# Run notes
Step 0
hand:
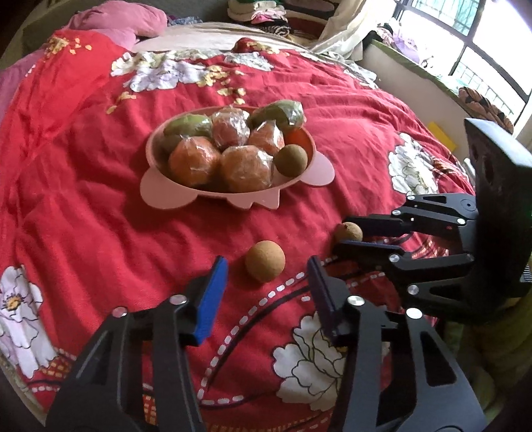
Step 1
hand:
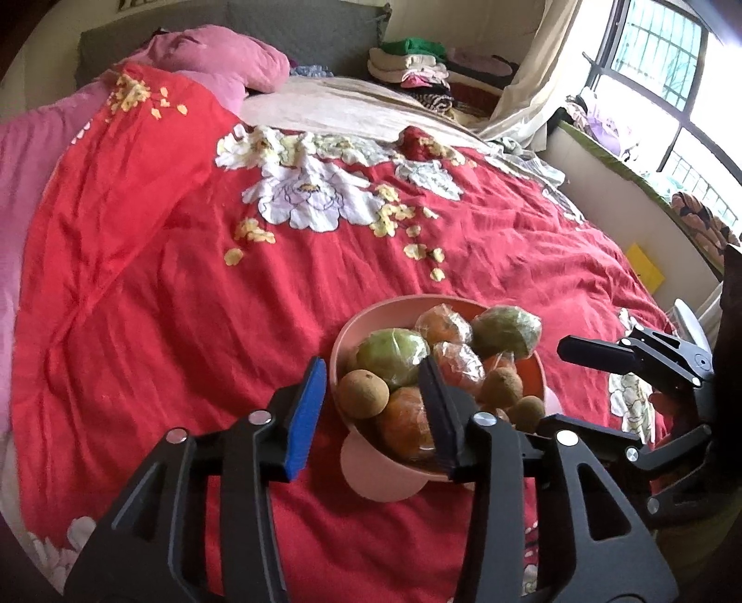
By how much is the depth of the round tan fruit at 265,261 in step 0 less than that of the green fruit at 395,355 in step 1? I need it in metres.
0.033 metres

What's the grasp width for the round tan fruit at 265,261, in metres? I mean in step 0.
Roughly 0.027 metres

